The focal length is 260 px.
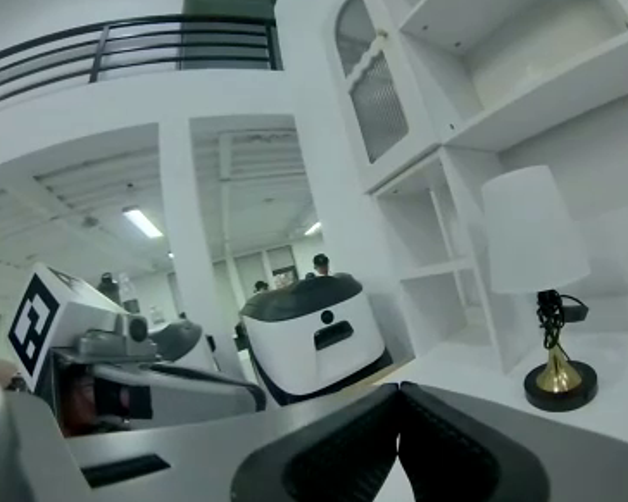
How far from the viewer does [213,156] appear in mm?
2662

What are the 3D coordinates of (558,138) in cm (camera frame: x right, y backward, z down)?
(53.2, -39.0, -26.8)

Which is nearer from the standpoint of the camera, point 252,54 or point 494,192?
point 494,192

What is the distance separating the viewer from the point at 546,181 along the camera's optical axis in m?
0.253

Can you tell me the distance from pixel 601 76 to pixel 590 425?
547 millimetres

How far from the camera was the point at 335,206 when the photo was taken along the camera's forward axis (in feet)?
5.284

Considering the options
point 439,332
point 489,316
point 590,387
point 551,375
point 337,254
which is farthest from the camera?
point 337,254

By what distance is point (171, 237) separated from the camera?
5.526 ft

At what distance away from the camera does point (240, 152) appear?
2770 mm

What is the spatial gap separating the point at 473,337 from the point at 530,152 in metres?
0.543

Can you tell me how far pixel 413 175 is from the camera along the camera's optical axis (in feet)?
1.874

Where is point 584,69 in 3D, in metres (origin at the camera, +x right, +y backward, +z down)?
(0.352, -0.189, -0.269)

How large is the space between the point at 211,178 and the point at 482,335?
3.219 metres

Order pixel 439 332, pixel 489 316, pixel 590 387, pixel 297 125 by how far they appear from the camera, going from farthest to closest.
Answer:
1. pixel 297 125
2. pixel 439 332
3. pixel 489 316
4. pixel 590 387

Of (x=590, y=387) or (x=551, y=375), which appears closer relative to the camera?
(x=590, y=387)

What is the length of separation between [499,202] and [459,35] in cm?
53.2

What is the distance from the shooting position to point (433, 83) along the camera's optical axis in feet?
1.584

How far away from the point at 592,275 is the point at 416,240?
0.486 metres

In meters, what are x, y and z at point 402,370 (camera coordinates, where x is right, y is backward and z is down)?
(0.226, -0.649, 0.330)

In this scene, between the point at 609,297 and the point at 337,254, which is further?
the point at 337,254

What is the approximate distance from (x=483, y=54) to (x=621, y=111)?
0.392 meters

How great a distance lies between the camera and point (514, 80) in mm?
439

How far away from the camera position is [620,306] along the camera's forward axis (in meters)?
0.299
